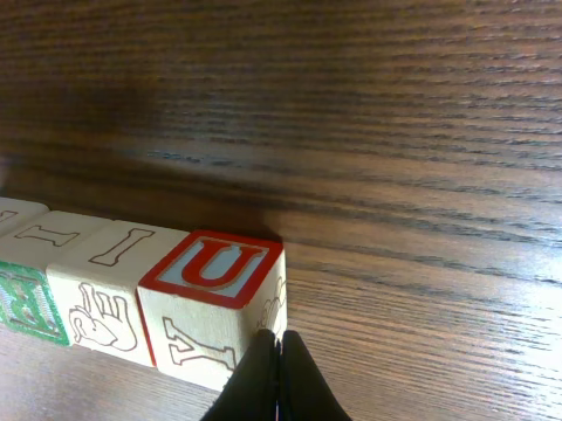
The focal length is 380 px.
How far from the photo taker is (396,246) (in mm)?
99

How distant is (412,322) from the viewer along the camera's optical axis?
108 millimetres

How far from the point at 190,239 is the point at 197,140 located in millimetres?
29

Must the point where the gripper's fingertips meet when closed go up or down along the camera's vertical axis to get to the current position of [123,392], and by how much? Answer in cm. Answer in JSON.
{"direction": "down", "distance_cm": 5.3}

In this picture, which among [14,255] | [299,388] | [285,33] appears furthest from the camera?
[14,255]

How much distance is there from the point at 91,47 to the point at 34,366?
0.589ft

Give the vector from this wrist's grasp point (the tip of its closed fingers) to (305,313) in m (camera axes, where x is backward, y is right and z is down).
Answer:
(-0.025, 0.009, -0.002)

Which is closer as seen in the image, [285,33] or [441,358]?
[285,33]

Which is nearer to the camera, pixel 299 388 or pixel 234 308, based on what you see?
pixel 299 388

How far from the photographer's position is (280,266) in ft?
0.353

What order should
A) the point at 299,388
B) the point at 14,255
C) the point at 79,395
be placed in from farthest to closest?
the point at 79,395 → the point at 14,255 → the point at 299,388

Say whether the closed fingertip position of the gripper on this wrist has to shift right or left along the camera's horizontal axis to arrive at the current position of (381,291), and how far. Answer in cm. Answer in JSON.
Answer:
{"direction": "right", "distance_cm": 3.0}

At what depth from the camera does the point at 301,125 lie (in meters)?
0.094

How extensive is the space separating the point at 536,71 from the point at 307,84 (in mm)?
46

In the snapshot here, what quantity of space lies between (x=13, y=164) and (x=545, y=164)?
163 mm

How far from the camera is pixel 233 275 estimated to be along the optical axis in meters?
0.097

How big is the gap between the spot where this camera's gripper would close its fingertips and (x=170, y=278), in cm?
3.2

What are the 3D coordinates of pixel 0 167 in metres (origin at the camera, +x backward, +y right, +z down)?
(-0.139, -0.105, -0.016)

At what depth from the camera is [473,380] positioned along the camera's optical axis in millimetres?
109

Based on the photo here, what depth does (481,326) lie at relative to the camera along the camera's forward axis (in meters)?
0.101

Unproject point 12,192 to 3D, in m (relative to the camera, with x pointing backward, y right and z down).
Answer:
(-0.143, -0.103, -0.007)

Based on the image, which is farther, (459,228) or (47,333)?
(47,333)

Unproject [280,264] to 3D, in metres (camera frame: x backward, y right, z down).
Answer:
(-0.108, 0.000, 0.015)

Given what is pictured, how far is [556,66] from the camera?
0.072 m

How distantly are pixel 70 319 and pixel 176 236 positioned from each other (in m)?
0.038

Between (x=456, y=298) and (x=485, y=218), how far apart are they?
2.4cm

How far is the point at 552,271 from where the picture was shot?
8.9 cm
